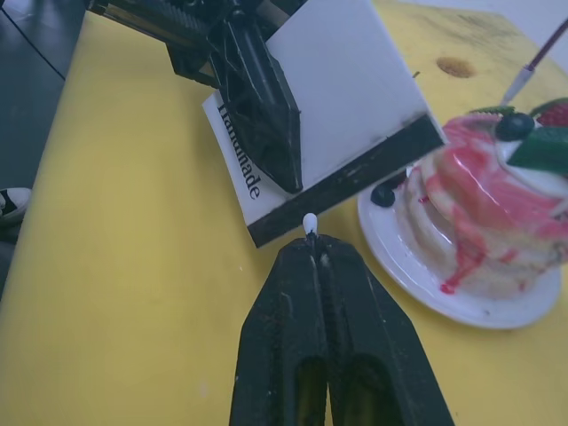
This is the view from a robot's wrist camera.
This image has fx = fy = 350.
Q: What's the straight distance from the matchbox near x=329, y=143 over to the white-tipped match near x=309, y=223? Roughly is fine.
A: 0.03 meters
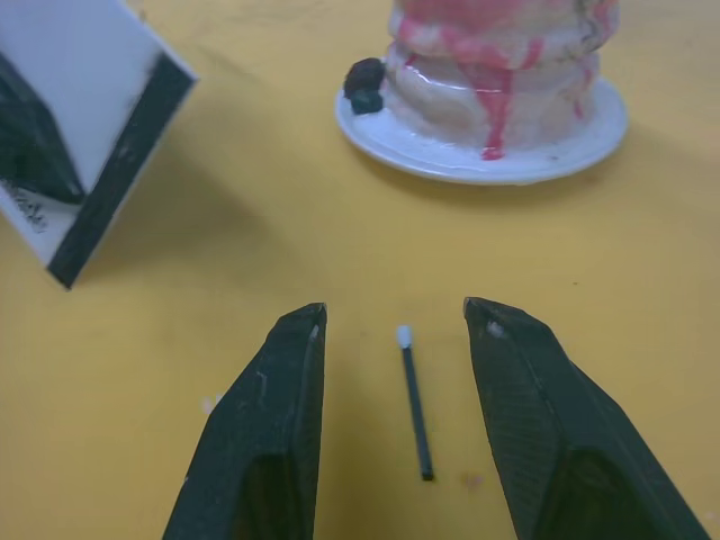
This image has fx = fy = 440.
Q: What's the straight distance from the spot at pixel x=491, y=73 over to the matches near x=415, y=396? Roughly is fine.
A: 0.11 meters
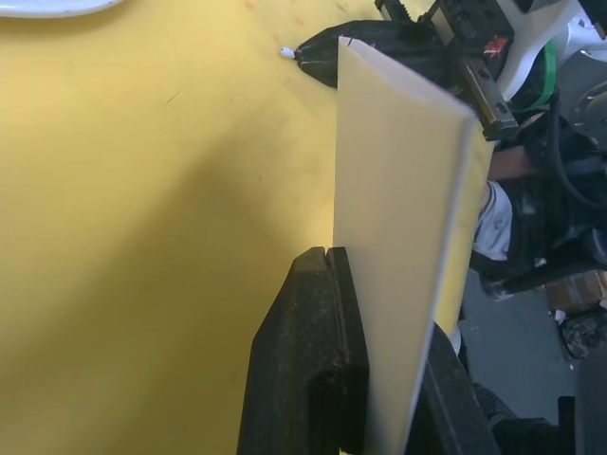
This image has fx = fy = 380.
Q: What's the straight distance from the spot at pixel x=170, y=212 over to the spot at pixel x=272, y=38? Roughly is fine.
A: 0.11 meters
